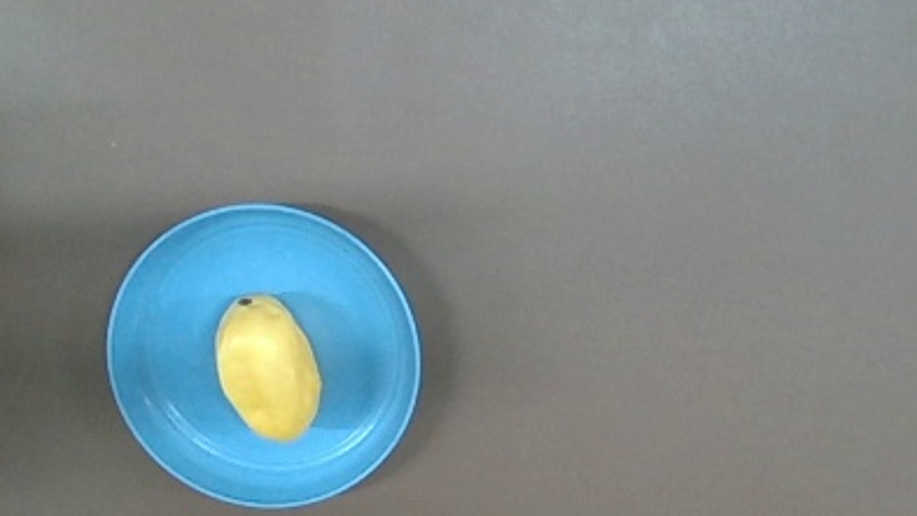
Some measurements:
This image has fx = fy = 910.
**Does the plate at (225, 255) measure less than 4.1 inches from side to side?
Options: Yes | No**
No

